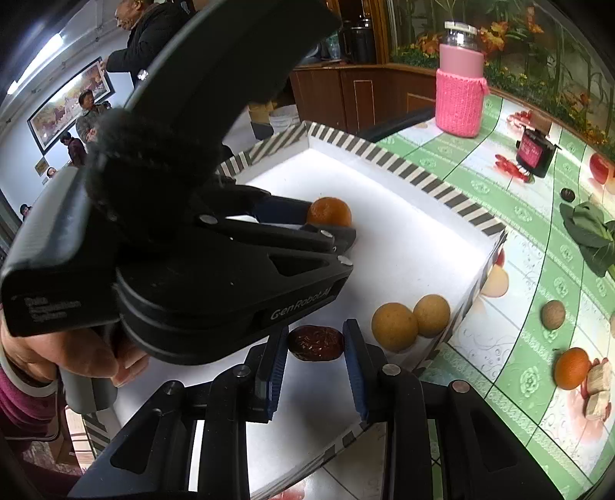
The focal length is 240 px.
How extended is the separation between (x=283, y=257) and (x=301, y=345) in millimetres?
55

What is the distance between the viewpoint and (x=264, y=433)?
109mm

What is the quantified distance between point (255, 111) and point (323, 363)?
7.450 ft

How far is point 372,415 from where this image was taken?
6.4 cm

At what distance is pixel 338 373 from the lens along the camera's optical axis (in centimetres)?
12.4

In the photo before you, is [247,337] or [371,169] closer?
[247,337]

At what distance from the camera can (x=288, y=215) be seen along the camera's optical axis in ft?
0.528

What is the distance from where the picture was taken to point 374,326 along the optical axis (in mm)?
127

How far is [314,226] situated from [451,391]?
102 millimetres

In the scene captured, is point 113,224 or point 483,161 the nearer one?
point 113,224

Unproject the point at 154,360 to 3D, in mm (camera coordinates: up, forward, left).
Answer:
(-74, 142, 123)

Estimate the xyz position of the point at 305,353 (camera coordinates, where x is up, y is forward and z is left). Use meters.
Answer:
(-0.044, 0.111, 0.004)

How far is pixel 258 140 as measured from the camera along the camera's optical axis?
81.44 inches

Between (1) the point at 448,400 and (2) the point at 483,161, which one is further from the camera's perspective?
(2) the point at 483,161

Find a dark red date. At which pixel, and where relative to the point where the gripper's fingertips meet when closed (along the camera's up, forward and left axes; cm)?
[316,344], offset (-0.2, -1.9, 0.0)

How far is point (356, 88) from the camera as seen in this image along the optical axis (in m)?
1.016

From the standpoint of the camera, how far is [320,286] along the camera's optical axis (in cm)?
8.1

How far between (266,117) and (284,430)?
7.028 feet
